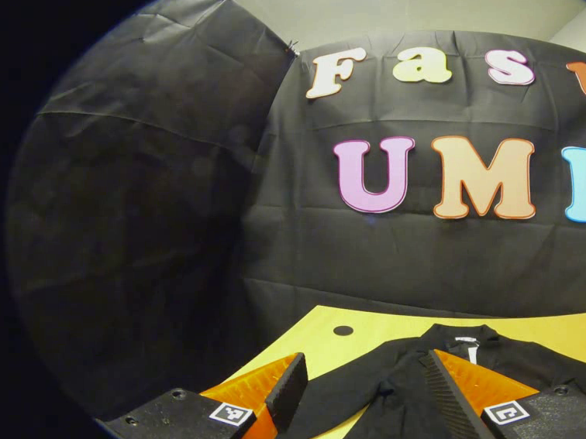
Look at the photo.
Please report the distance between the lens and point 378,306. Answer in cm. 77.1 centimetres
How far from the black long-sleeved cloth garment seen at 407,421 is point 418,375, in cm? 14.1 centimetres
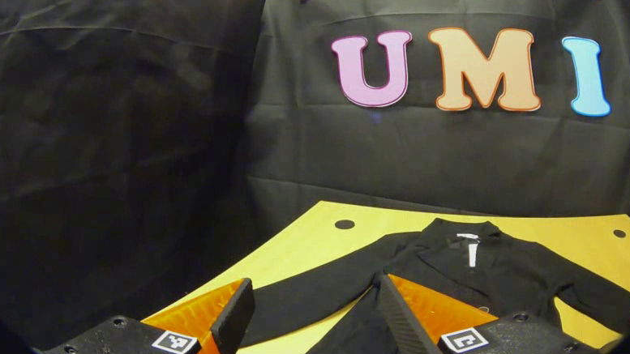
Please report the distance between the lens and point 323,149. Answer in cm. 95.7 centimetres
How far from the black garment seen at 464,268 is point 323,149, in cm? 68.9 centimetres
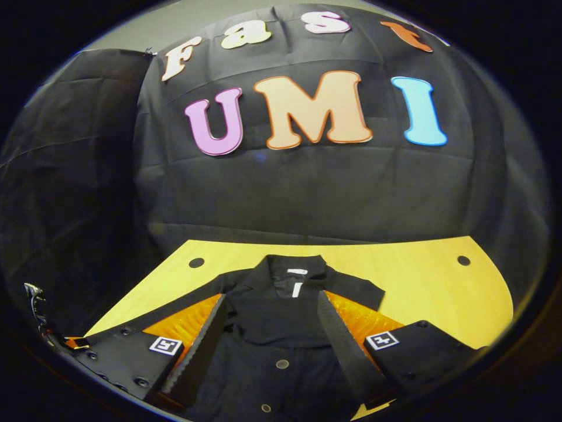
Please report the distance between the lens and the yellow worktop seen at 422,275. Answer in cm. 37.2 centimetres
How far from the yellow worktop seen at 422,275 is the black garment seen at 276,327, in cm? 38.8 centimetres
